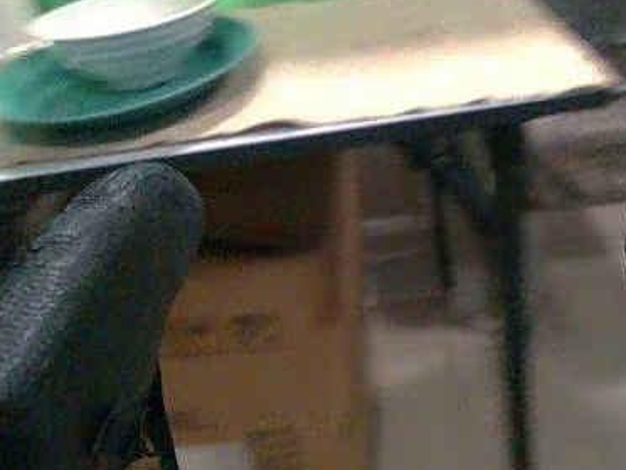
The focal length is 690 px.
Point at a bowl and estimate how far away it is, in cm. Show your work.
Position in the image: (123, 39)
Opposite edges: (52, 55), (210, 22)
Size in the image = √((210 − 52)² + (55 − 22)²) = 161 px
True size ≈ 12.2 cm
Distance from the camera = focal length × true size ÷ size in the image = 690 × 12.2 ÷ 161 = 52.3 cm
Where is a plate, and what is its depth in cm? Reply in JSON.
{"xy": [34, 91], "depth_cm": 54.8}
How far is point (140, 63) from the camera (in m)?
0.520
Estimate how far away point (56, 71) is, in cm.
57.1
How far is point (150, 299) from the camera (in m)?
0.083
